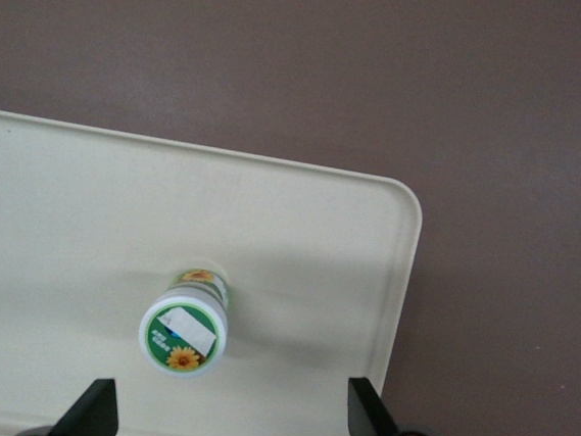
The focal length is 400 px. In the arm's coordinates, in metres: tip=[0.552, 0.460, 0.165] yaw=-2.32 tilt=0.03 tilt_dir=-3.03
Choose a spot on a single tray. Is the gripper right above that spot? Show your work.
Single tray: at (19, 204)
Where the gripper would land: (243, 280)
Offset right in the picture ≈ -0.175 m
Offset up in the picture ≈ 0.066 m
Picture right, in the arm's axes = (cos(yaw), sin(yaw)) = (cos(-2.32), sin(-2.32)) = (-0.681, -0.732)
Picture up, in the arm's axes = (-sin(yaw), cos(yaw)) = (0.732, -0.681)
Move = offset right × picture right + offset up × picture up = -0.175 × (-0.681, -0.732) + 0.066 × (0.732, -0.681) = (0.167, 0.083) m
Target = tip + move = (0.552, 0.460) + (0.167, 0.083) = (0.719, 0.543) m
Distance to move = √(0.167² + 0.083²) = 0.186 m
Lined up (within 0.02 m)? 0.186 ≥ 0.02, so no
